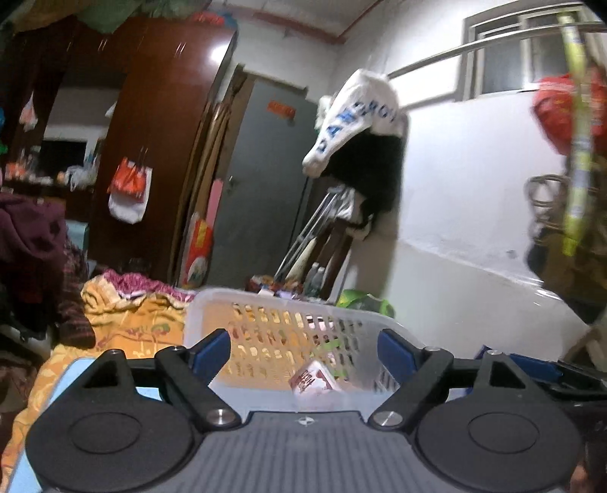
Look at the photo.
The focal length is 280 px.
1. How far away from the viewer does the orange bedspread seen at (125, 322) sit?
around 798 millimetres
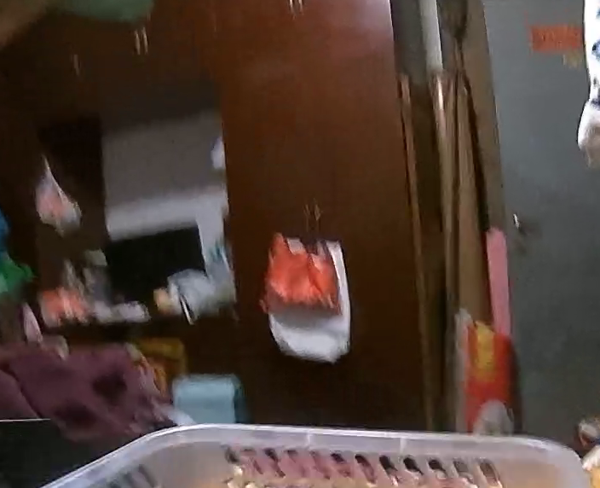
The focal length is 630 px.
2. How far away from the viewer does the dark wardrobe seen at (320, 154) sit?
around 2524 millimetres
